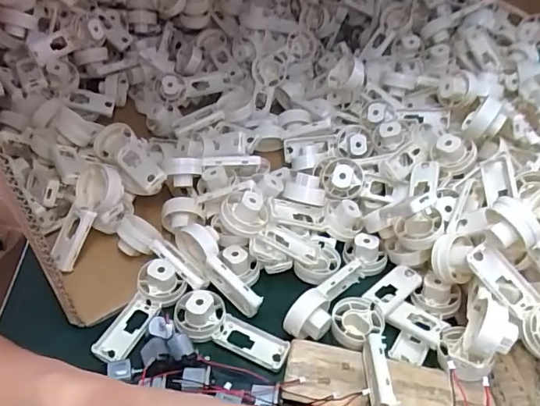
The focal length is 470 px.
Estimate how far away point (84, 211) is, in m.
0.387
